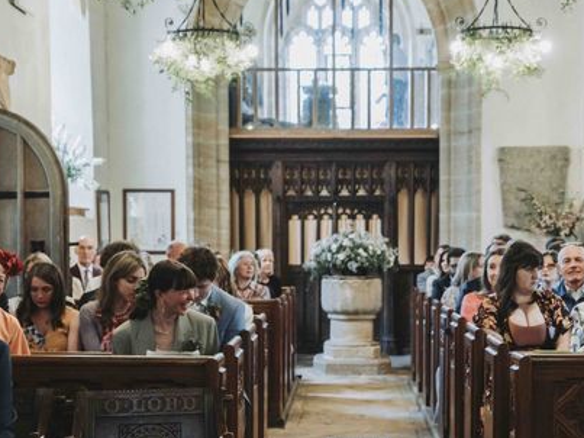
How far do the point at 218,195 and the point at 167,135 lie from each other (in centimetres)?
89

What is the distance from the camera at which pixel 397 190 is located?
40.8 feet

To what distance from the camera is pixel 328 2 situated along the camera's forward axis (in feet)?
60.5

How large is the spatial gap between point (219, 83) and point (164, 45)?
180 cm

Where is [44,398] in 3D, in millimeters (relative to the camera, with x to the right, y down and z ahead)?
(-859, 621, 3640)

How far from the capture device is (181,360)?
3725 millimetres

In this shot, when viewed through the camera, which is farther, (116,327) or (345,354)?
(345,354)

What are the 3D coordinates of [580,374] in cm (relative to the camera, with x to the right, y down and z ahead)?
(102, 55, 364)

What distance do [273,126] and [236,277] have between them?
578 centimetres

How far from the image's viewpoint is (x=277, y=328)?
7.46 metres

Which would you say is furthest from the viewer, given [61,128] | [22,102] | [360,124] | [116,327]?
[360,124]

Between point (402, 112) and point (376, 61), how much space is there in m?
2.12

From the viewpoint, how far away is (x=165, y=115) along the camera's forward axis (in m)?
12.0

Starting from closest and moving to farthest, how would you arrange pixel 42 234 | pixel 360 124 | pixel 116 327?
1. pixel 116 327
2. pixel 42 234
3. pixel 360 124

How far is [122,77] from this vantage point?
39.3 feet

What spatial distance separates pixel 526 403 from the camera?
364 centimetres

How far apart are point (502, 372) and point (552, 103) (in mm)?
8138

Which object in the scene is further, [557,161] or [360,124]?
[360,124]

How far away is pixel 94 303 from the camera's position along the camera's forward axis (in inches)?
191

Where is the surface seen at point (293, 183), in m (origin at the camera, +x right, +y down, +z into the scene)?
(0.02, -0.42, 12.50)

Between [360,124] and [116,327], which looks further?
[360,124]

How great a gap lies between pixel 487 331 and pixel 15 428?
216cm

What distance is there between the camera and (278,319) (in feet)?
24.8
